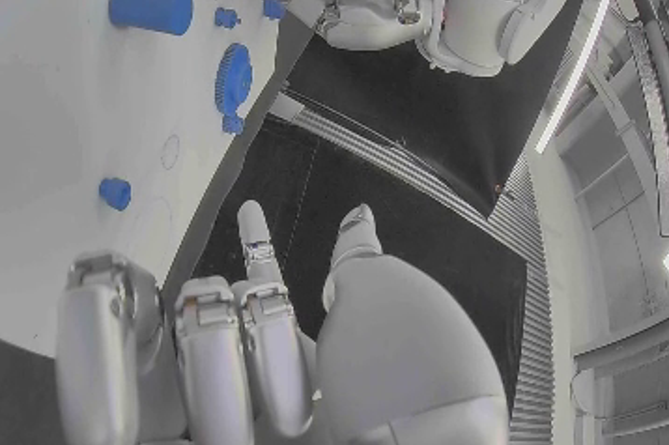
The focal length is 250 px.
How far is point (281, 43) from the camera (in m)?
0.369
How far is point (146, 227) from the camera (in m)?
0.172
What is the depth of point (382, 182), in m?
0.993
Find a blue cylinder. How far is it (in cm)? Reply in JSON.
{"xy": [161, 8], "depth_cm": 7.0}
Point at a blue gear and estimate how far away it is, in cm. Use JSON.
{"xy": [236, 71], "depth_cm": 22.0}
